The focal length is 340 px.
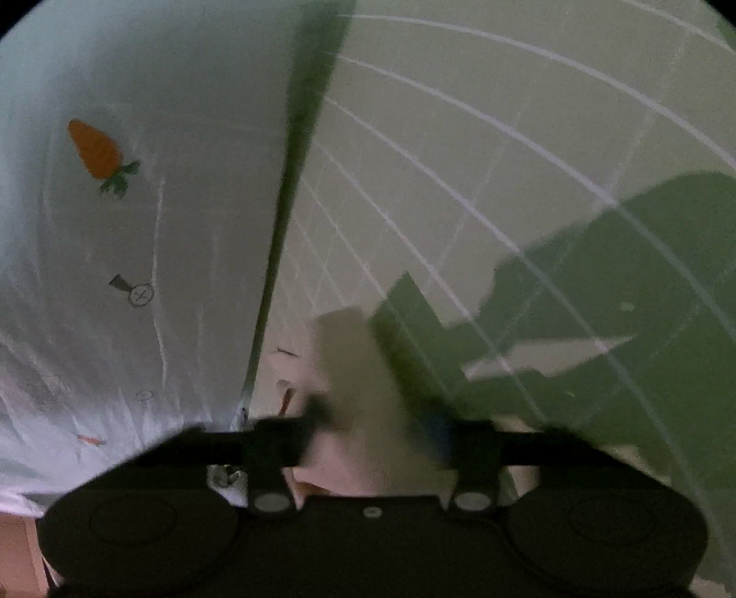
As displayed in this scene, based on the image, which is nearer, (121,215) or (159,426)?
(121,215)

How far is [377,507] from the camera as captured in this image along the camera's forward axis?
56 mm

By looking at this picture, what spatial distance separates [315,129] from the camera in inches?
9.14

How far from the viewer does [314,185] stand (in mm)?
242

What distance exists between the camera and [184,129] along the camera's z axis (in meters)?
0.169

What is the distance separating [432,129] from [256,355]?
1.095 ft

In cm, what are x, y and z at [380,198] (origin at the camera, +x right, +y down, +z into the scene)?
(0.1, -6.6, 17.7)

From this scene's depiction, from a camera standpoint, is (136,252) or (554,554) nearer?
(554,554)

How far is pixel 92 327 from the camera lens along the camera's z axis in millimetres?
205

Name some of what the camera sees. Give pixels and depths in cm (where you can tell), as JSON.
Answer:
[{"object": "pale wall cloth", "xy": [138, 230], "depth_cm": 19.0}, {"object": "checked sheet", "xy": [483, 152], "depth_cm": 11.7}, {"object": "orange carrot", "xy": [94, 150]}, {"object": "pink garment", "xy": [364, 405]}]

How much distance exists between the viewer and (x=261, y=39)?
0.518ft

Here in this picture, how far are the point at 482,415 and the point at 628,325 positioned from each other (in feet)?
0.232

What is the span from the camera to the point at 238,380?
1.261 feet

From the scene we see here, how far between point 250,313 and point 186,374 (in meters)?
0.100

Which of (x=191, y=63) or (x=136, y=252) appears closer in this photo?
(x=191, y=63)

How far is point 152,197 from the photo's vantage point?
0.183 meters

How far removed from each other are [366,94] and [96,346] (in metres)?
0.285

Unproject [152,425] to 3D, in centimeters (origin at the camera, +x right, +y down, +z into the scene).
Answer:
(-27.2, 12.5, 33.3)
